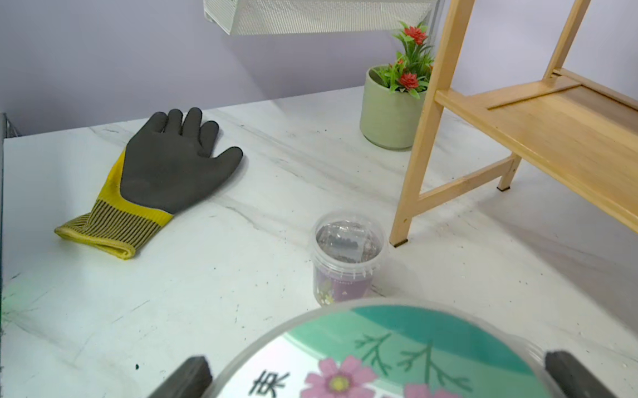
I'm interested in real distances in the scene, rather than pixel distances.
| point (282, 48) to point (267, 269) straight line | 405 mm |
| deeper object, point (385, 384) vs point (267, 269) | Point (267, 269) |
| 3D dist point (385, 384) to point (67, 1) | 582 mm |
